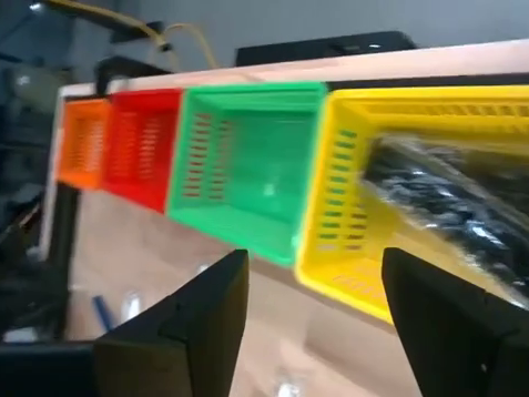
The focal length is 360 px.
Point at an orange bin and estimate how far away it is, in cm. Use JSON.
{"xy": [74, 156], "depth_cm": 53.7}
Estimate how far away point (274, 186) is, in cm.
31.0
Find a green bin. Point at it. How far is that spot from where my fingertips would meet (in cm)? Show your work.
Where the fingertips would meet: at (322, 261), depth ≈ 10.9 cm
Green bin: at (247, 139), depth ≈ 33.5 cm
Forward = object depth − fingertip depth = 33.5 − 10.9 = 22.6 cm
Right of the fingertips ≈ -4.7 cm
Down from the fingertips ≈ -7.6 cm
Straight-line distance = √(forward² + right² + down²) = √(22.6² + (-4.7)² + (-7.6)²) = 24.3 cm
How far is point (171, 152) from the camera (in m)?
0.43
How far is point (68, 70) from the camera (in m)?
3.29
